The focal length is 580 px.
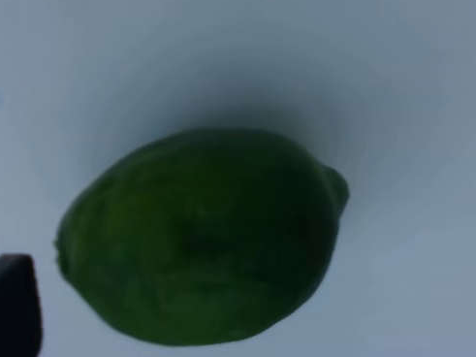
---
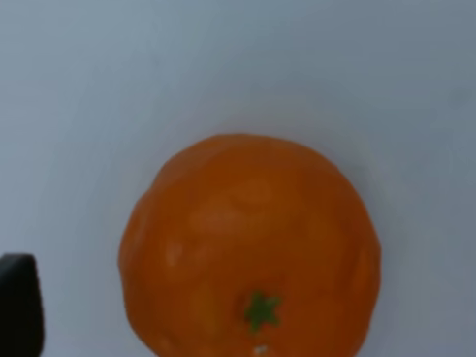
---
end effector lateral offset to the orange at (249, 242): 0.3 cm left.
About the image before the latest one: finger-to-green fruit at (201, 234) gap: 4.3 cm.
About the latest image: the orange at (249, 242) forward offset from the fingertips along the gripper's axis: 1.6 cm.
